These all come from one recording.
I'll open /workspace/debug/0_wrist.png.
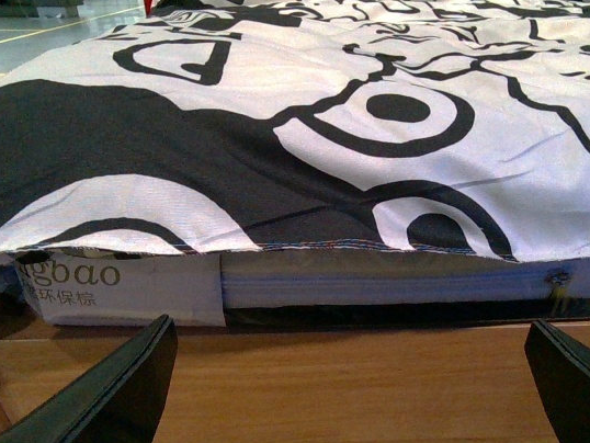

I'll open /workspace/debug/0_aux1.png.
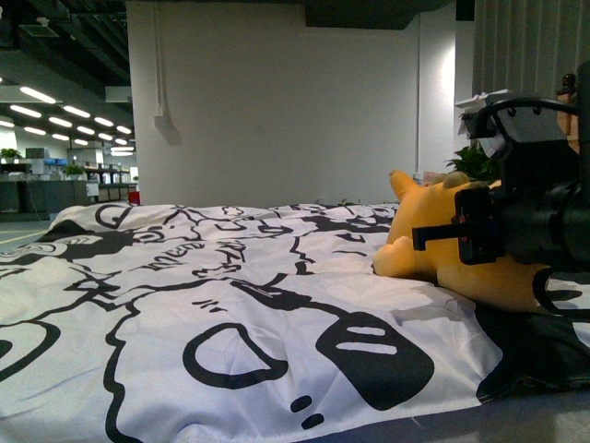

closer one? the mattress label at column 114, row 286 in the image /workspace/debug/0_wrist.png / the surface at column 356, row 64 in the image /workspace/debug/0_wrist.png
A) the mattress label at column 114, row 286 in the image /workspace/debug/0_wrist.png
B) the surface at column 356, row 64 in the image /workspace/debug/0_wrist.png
A
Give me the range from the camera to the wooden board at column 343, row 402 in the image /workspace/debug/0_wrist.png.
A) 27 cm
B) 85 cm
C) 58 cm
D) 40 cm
A
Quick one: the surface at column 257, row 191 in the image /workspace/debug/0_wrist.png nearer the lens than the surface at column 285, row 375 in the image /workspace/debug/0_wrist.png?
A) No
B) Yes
B
